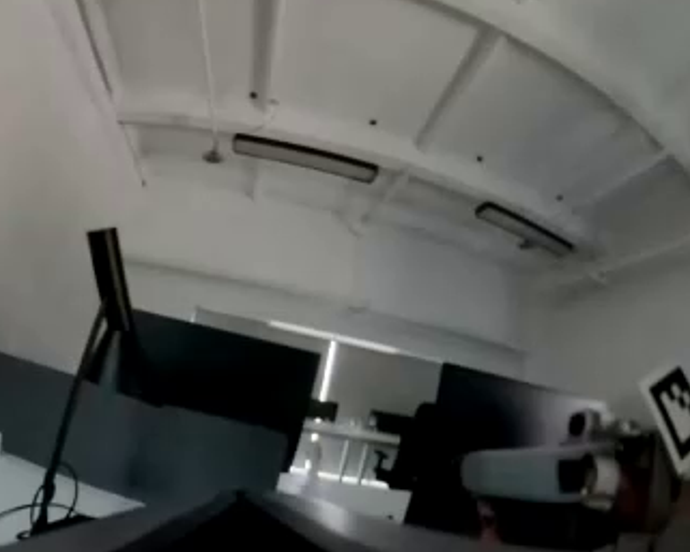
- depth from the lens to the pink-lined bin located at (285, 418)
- I'd need a view that shows the pink-lined bin, and this one doesn't.
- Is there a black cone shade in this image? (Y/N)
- N
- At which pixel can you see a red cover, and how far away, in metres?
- I can't find the red cover in this picture.
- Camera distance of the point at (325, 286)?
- In camera coordinates, the point at (325, 286) has a depth of 3.85 m.
